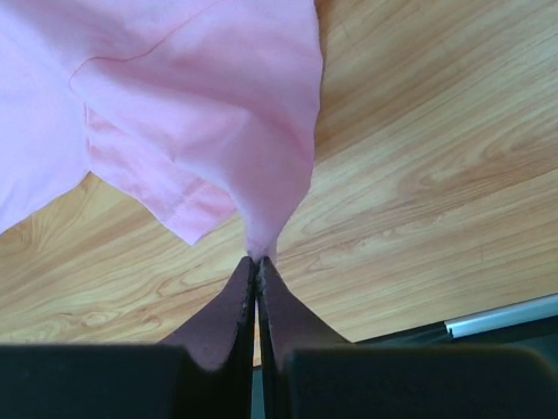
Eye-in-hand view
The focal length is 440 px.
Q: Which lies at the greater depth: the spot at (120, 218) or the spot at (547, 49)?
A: the spot at (120, 218)
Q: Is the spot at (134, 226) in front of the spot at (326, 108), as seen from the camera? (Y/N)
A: N
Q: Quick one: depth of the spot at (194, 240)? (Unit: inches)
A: 10.1 inches
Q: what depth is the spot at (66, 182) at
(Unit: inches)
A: 10.8 inches
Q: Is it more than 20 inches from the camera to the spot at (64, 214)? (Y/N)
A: N
